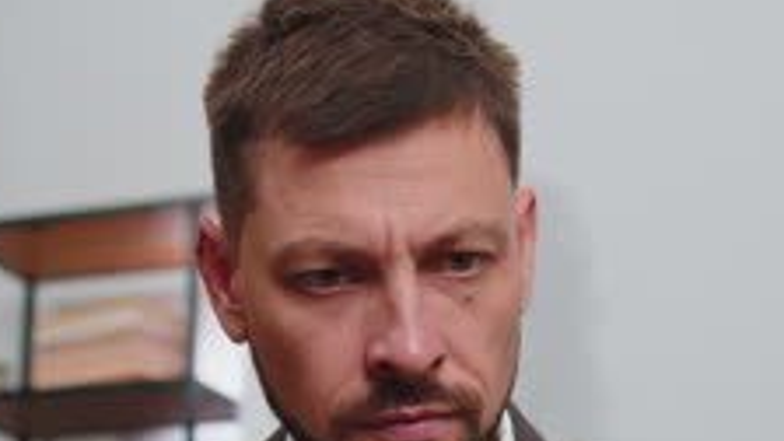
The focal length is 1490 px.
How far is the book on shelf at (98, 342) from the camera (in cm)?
248.6
